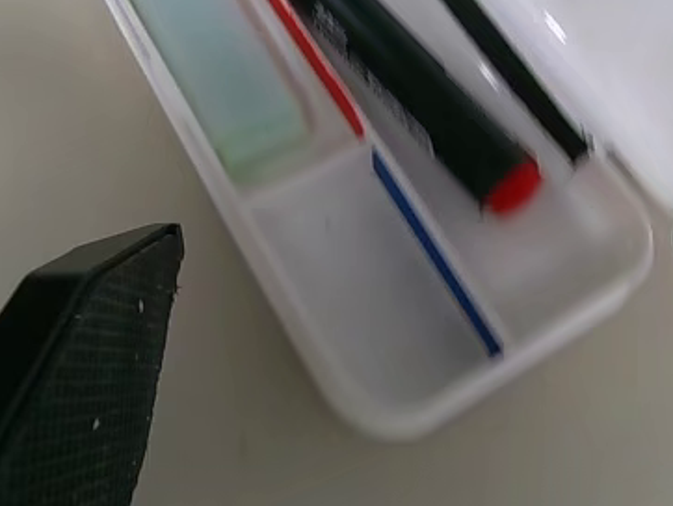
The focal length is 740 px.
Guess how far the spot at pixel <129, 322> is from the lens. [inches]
3.3
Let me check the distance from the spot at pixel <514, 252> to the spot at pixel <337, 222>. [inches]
1.9
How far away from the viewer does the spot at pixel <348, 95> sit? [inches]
7.3
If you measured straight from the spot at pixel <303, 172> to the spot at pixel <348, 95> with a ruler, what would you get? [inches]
0.9
